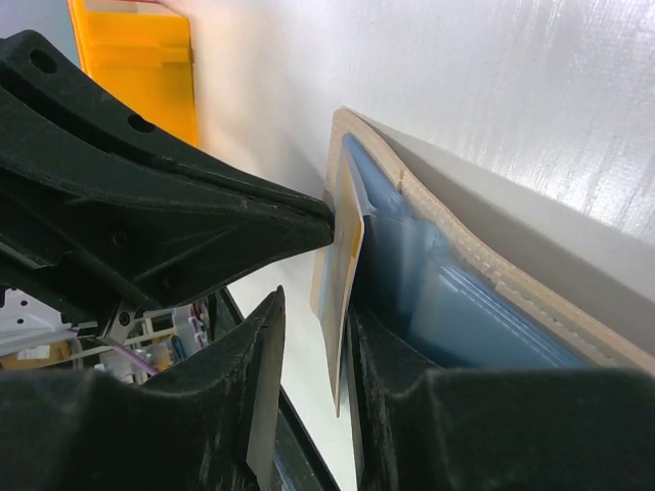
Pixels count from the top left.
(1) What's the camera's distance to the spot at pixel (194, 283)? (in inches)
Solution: Depth: 6.8 in.
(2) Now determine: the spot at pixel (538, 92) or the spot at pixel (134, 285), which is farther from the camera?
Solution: I think the spot at pixel (134, 285).
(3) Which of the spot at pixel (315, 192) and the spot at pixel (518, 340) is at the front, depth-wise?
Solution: It looks like the spot at pixel (518, 340) is nearer.
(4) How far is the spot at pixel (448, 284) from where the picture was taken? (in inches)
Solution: The depth is 4.0 in.
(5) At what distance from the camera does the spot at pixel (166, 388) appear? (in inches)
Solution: Approximately 2.6 in.
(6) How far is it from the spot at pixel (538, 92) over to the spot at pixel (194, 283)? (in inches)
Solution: I get 5.6 in.
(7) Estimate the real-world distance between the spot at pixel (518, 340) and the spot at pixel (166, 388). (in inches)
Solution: Just about 2.8 in.
